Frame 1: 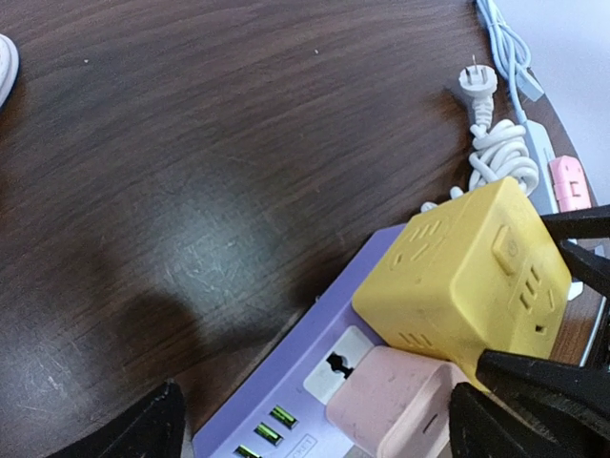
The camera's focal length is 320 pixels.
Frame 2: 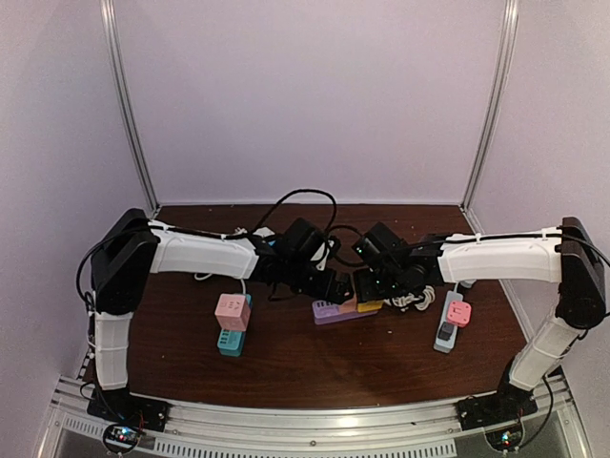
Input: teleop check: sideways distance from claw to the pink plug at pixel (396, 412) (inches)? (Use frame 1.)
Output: 1.0 to the right
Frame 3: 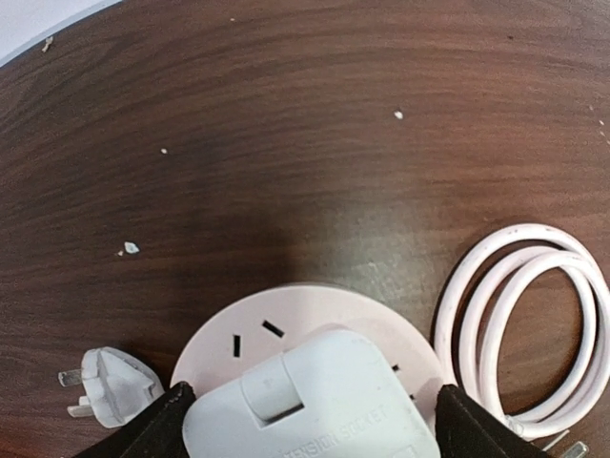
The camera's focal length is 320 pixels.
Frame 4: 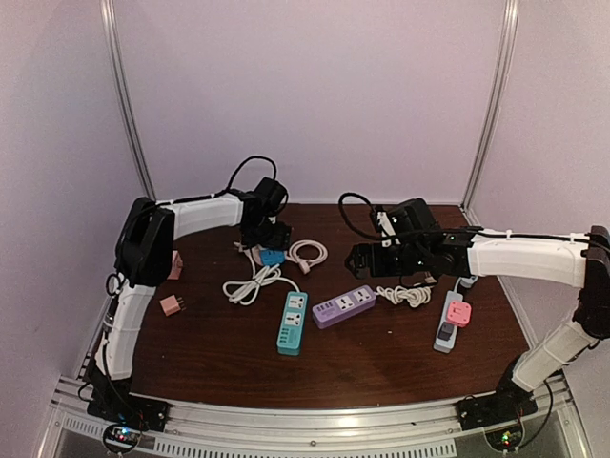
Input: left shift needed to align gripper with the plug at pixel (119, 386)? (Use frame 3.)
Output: Yes.
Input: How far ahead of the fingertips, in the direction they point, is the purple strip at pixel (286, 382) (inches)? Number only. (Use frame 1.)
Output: 0.8
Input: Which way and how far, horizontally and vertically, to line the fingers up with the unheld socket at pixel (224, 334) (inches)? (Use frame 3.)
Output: 1.1 to the left, then 0.8 up
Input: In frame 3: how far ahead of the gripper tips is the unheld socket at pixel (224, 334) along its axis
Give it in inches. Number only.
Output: 0.4
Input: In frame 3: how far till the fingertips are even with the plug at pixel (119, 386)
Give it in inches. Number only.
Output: 0.3
